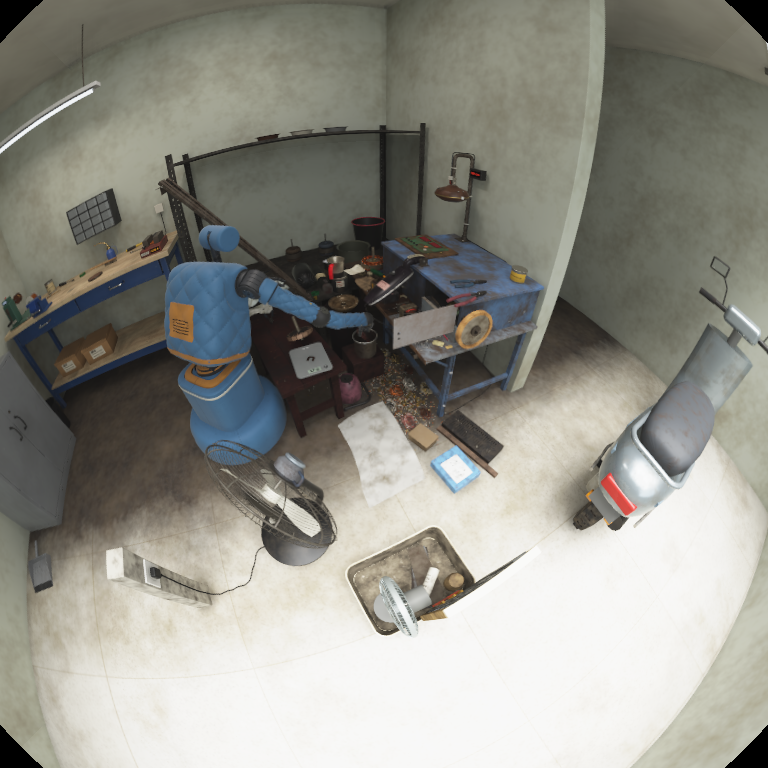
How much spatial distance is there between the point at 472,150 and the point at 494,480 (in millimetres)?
1835

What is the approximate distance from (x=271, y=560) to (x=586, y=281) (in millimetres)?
3312

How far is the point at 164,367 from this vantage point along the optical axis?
2.07 meters

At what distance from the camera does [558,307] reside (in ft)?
8.76

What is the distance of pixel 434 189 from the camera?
72.80 inches

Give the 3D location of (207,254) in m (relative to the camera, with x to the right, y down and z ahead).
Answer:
(-1.486, -1.090, 2.155)

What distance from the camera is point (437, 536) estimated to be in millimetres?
1214

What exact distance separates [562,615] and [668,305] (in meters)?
2.40

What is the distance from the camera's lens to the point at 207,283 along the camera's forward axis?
1026 millimetres

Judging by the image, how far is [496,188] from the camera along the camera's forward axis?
136.3 centimetres

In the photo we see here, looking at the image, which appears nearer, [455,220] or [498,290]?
[498,290]

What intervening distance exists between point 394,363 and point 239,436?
1.10 m

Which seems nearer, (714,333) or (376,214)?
(714,333)

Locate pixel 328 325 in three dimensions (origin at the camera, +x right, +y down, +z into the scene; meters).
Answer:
(-0.246, -0.260, 1.343)

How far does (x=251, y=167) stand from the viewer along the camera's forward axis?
185.7 centimetres

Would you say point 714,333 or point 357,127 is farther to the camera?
point 357,127

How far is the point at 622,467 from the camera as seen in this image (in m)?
0.80

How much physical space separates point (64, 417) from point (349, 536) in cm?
248.8

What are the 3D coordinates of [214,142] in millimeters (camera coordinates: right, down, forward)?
(-1277, -1819, 1578)

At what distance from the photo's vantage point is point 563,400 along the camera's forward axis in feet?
5.98

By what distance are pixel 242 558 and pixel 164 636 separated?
23.84 inches
